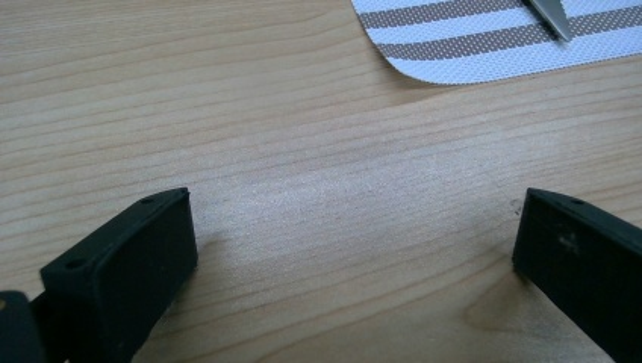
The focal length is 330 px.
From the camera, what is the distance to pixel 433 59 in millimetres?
129

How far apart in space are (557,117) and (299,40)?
10.4 centimetres

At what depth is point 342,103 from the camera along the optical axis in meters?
0.12

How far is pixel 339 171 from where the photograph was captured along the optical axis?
109 mm

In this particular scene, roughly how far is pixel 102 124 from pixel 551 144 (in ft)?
0.53

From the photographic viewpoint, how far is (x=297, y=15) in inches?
5.65

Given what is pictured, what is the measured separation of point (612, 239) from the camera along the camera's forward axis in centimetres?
6.1

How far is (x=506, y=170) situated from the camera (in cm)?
11.0

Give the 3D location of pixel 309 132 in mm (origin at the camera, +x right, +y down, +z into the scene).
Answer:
(-4, -18, 116)

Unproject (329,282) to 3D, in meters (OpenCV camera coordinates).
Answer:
(0.002, 0.028, 0.094)

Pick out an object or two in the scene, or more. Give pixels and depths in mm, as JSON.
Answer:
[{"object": "mat", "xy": [468, 46], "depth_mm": 134}]

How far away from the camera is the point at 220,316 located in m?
0.09

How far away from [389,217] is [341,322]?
0.03 meters

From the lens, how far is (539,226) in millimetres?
77

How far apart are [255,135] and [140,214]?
54 mm

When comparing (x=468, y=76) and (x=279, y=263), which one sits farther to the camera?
(x=468, y=76)

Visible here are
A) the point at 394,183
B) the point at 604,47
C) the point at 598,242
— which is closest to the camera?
the point at 598,242

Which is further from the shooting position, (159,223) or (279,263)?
(279,263)
